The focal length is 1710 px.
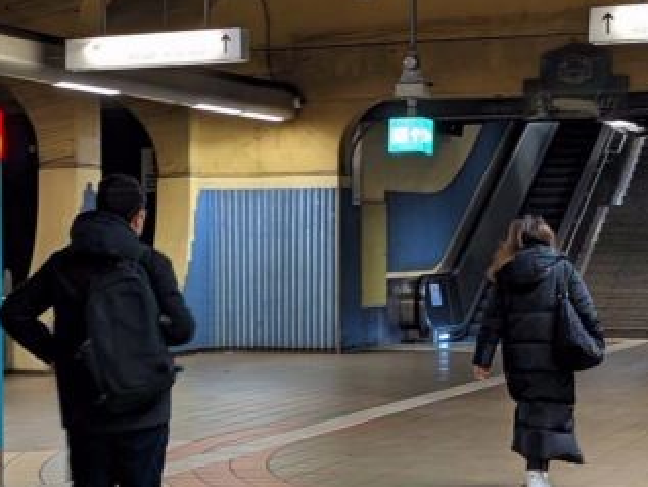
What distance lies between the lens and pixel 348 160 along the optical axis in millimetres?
21292

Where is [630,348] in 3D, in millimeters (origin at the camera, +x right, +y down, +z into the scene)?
(3619, 1259, 20786)

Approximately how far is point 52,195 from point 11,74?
4.38 m

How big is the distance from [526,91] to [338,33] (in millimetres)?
2427

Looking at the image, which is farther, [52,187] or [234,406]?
[52,187]

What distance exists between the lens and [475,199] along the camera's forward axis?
24856 millimetres

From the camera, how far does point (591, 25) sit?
12.2 metres

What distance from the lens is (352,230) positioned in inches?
848

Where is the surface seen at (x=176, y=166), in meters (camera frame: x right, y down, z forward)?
(-1.80, -0.94, 20.94)

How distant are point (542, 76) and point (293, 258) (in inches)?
146

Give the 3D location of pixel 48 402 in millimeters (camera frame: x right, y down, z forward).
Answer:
(-2373, 1364, 14585)

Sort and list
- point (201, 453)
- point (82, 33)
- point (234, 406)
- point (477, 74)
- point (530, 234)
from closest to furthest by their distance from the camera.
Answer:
point (530, 234) → point (201, 453) → point (234, 406) → point (82, 33) → point (477, 74)

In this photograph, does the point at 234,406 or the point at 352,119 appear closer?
the point at 234,406

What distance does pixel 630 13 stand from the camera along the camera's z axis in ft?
39.4

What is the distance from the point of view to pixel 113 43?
13337mm

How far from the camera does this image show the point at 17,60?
1347cm

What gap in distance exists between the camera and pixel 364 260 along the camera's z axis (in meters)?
22.4

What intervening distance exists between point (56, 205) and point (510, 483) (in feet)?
30.4

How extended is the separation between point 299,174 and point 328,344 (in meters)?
2.09

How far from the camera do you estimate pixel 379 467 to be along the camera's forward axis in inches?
409

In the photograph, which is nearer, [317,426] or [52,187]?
[317,426]

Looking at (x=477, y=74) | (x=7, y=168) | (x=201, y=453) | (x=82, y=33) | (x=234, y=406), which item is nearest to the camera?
(x=201, y=453)

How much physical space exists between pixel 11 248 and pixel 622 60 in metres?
9.67
